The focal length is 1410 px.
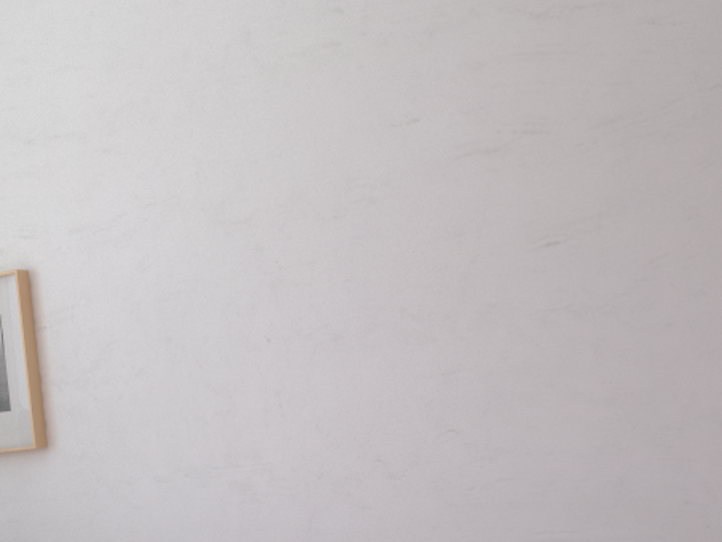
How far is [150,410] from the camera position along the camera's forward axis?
3.96 m

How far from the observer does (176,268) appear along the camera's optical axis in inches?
155

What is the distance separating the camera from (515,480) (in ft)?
11.3

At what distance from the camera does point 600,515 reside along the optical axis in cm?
332

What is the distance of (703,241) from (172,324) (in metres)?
1.49

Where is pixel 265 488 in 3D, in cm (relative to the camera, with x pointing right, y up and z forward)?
(-26, -58, 377)

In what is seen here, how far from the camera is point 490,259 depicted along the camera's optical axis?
3487mm

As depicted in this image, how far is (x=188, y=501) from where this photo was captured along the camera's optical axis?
3884 millimetres

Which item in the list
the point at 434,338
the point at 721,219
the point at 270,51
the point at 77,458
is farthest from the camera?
the point at 77,458

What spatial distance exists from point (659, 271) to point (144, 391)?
4.95 feet

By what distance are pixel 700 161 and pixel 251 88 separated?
48.9 inches

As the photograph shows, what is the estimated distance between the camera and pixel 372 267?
12.0 feet

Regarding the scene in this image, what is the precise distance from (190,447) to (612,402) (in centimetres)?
122

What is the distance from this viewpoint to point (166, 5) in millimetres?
3981

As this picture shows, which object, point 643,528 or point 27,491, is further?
point 27,491

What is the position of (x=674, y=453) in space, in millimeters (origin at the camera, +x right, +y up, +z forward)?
(728, -422, 3245)

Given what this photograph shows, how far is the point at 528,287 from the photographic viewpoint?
3.44 m

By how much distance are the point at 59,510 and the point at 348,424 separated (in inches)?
39.5

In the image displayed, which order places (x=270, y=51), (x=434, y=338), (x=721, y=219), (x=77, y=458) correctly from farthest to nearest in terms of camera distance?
(x=77, y=458)
(x=270, y=51)
(x=434, y=338)
(x=721, y=219)

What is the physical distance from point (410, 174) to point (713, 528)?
3.77 ft

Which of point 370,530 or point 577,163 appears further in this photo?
point 370,530

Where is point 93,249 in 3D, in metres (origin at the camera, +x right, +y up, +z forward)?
(-0.77, 0.06, 4.07)

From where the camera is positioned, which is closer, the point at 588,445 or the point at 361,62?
the point at 588,445
